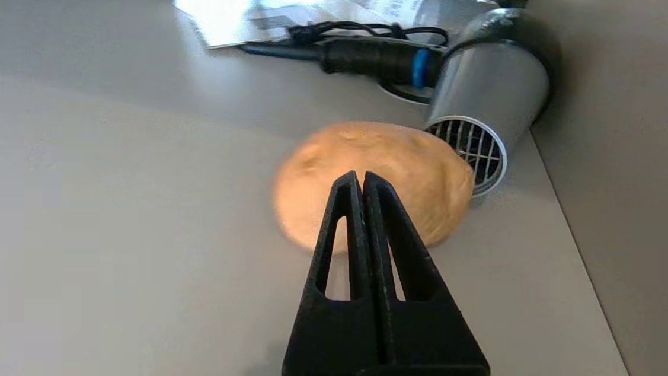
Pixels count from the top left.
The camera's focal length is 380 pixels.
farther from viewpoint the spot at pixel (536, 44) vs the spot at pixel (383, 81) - The spot at pixel (383, 81)
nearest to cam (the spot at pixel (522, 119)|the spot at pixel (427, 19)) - The spot at pixel (522, 119)
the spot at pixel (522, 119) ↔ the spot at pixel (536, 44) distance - 6.3 centimeters
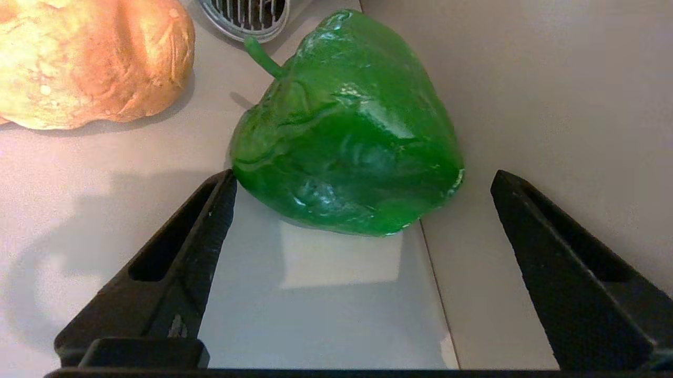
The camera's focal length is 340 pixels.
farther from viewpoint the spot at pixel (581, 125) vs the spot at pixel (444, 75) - The spot at pixel (444, 75)
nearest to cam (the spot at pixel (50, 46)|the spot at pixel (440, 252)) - The spot at pixel (50, 46)
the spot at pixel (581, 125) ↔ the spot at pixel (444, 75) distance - 7.5 centimeters
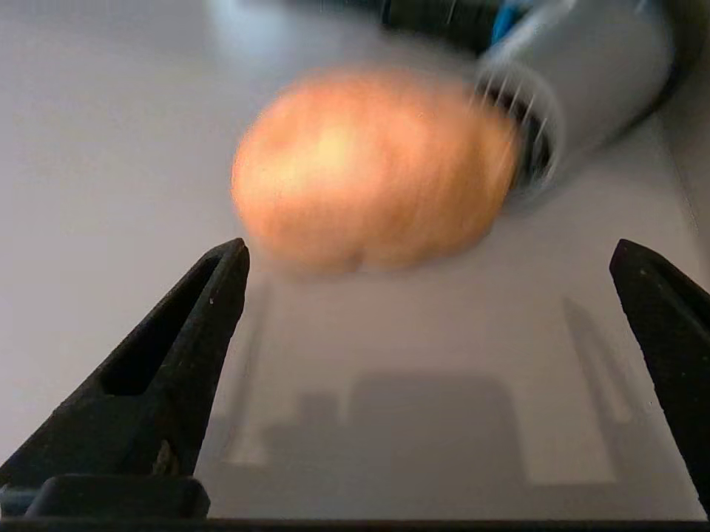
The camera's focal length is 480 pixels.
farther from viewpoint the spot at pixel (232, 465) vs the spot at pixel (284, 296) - The spot at pixel (284, 296)
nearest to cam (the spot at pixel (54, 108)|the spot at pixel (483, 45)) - The spot at pixel (54, 108)
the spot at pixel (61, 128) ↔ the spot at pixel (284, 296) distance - 15.6 centimeters
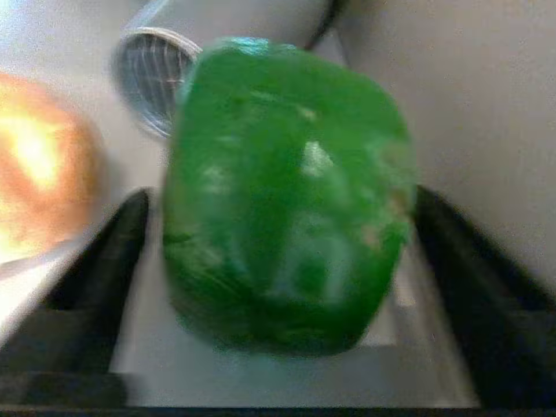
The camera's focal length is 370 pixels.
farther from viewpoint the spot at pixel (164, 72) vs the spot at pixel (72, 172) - The spot at pixel (164, 72)
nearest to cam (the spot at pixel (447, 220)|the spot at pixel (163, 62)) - The spot at pixel (447, 220)
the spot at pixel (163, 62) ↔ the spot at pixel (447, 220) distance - 13.1 centimeters
